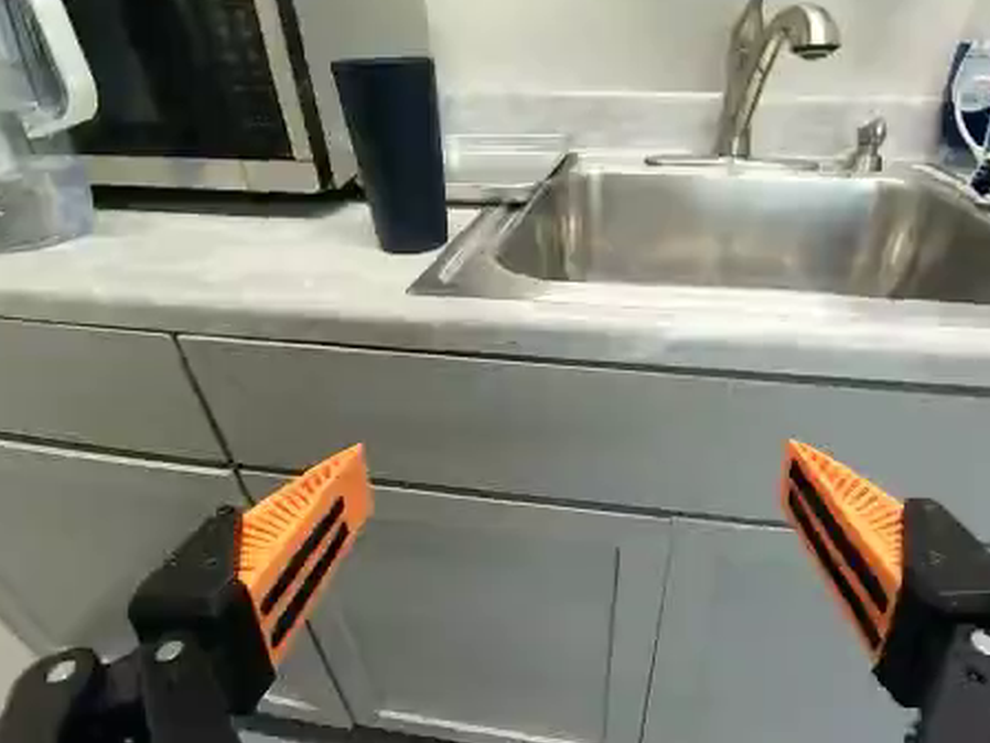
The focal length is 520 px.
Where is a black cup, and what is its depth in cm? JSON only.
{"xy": [386, 93], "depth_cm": 44.0}
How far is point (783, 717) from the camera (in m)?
0.589
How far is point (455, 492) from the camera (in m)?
0.481
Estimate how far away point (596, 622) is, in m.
0.549
